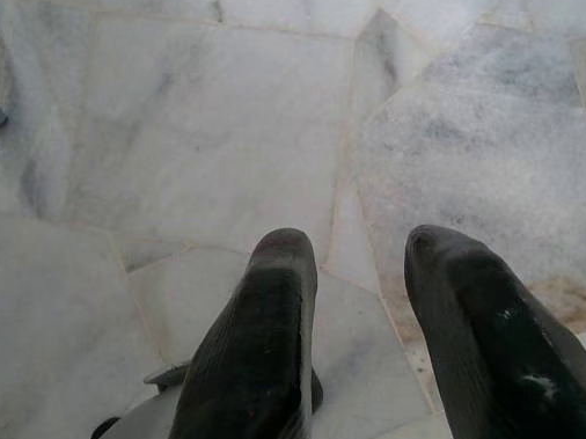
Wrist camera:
From the viewpoint of this photo, the surface at 58,124 is 71.3 centimeters away.
From where the picture was taken, the surface at 503,185 is about 63.2 centimeters away.
The z-distance from the camera to the surface at 430,425 is 63.4 centimeters.
Seen from the camera, the surface at 550,5 lies at a depth of 63.1 centimeters.
Looking through the camera, the surface at 319,123 is about 66.3 centimeters away.
